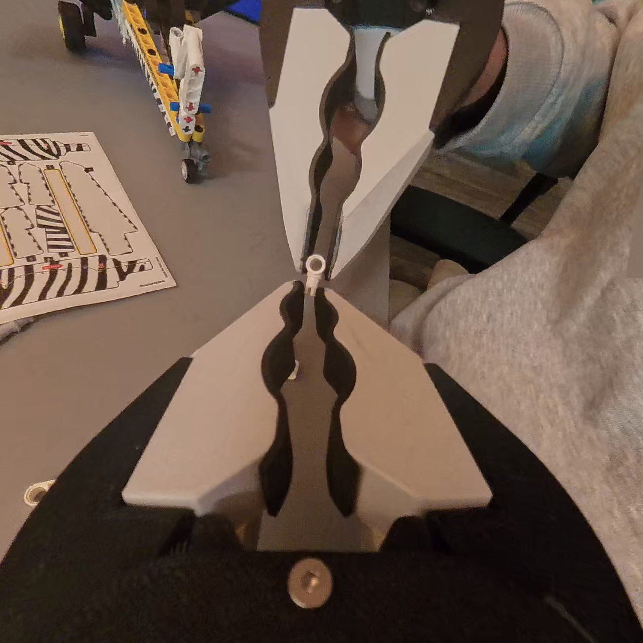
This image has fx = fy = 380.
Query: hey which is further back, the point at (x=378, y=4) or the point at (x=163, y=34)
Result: The point at (x=163, y=34)
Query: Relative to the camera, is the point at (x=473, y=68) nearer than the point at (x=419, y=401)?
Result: No
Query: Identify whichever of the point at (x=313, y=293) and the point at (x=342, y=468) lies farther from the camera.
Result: The point at (x=313, y=293)
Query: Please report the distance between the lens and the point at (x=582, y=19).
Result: About 248mm
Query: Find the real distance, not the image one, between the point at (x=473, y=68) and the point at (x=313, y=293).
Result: About 99mm
